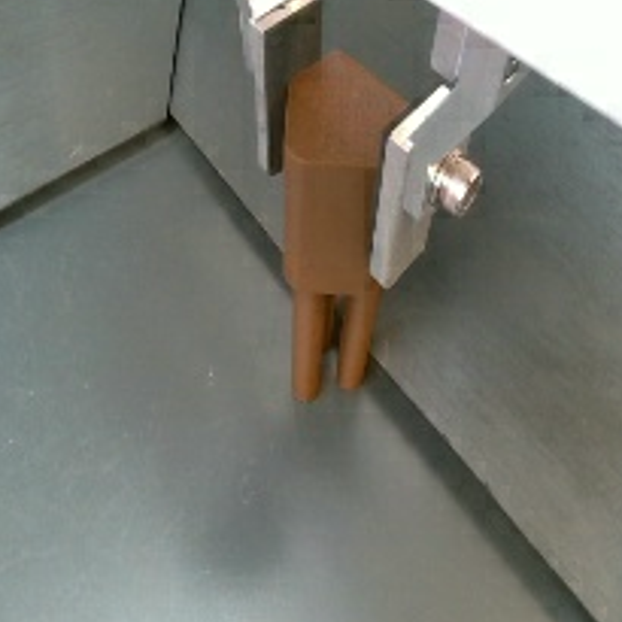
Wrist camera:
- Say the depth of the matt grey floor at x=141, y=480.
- 185 millimeters
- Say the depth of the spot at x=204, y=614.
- 163 millimeters
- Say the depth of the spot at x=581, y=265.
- 163 millimeters
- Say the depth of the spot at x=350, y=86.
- 146 millimeters
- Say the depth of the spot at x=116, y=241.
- 247 millimeters
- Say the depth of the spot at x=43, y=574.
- 168 millimeters
